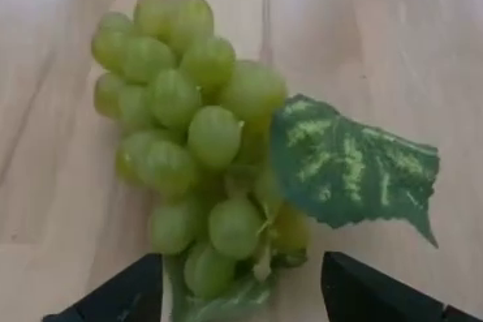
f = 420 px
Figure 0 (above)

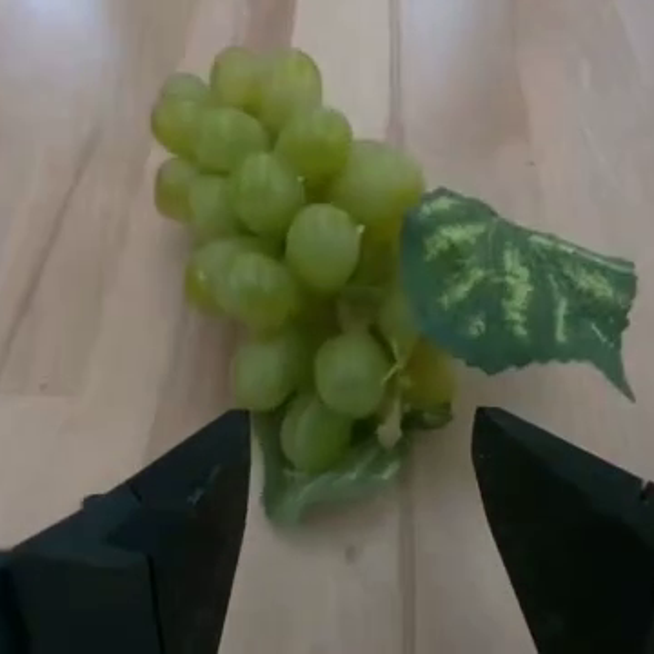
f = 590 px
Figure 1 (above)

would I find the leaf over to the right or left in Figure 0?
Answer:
Right
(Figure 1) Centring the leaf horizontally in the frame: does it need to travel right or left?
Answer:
Left
